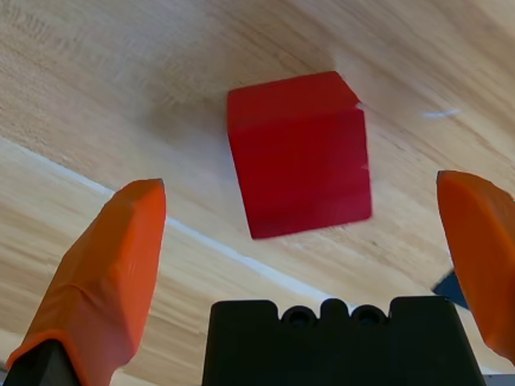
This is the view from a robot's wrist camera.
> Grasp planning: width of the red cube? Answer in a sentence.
It's about 3.9 cm across.
